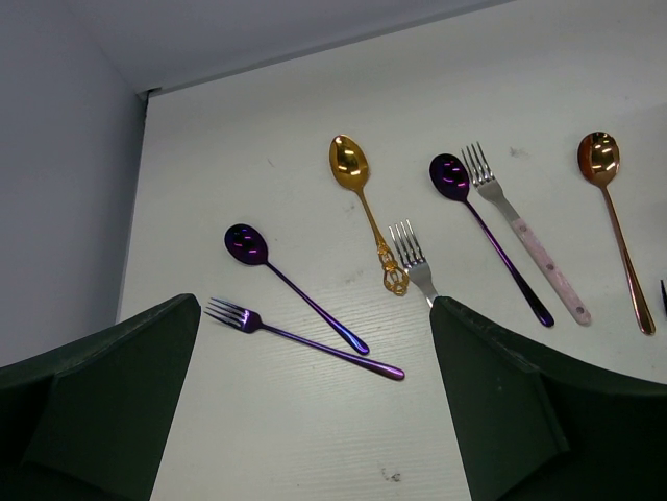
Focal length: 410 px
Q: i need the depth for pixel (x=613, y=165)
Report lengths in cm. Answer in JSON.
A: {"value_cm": 40.1}
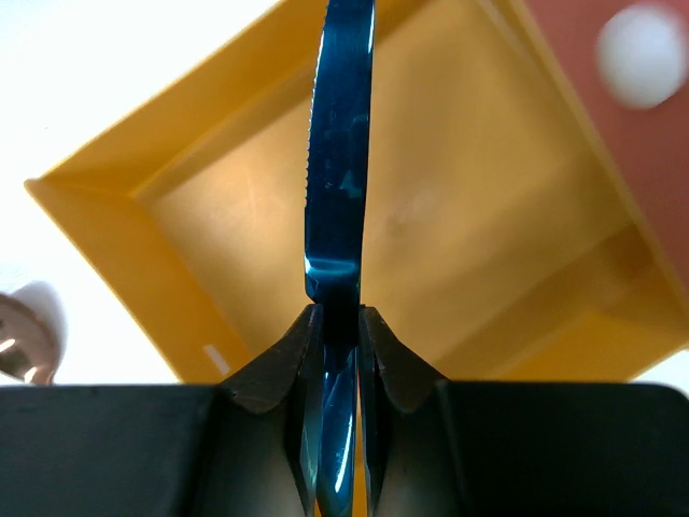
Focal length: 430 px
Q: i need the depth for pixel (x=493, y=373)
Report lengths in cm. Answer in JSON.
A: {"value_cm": 20.5}
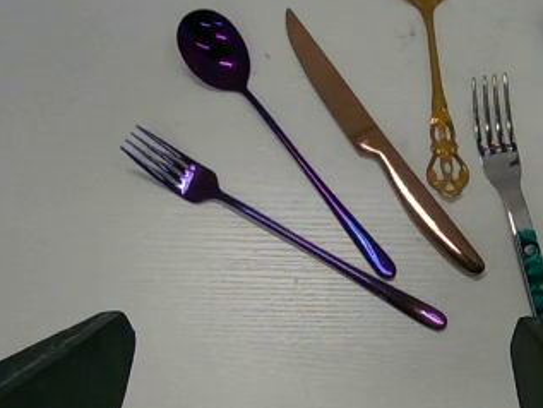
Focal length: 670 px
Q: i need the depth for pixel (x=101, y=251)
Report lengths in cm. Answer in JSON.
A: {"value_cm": 40.2}
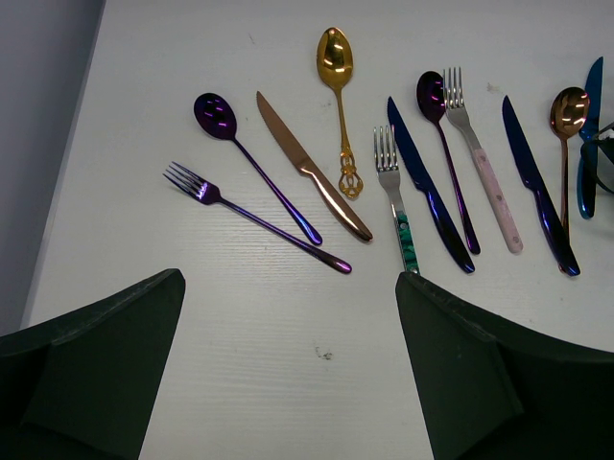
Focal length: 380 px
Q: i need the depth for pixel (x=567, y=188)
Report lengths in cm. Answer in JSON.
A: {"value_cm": 39.2}
